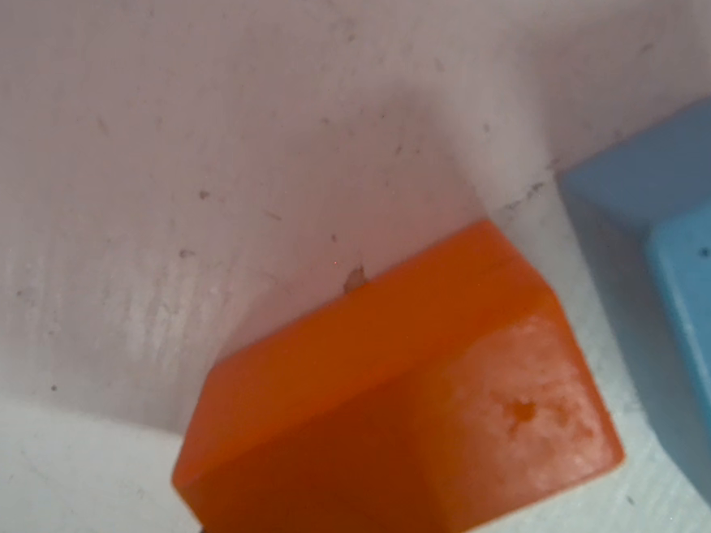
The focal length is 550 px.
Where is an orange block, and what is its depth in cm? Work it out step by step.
Location: (416, 409)
Edges: (192, 509), (572, 333)
Apparent span = √((572 - 192)² + (509 - 333)²) = 419 px
True span ≈ 5.5 cm
Depth = focal length · true span / apparent span = 550 · 5.5 / 419 = 7.2 cm
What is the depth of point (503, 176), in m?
0.093
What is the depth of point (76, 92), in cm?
9.1
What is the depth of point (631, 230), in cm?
7.1
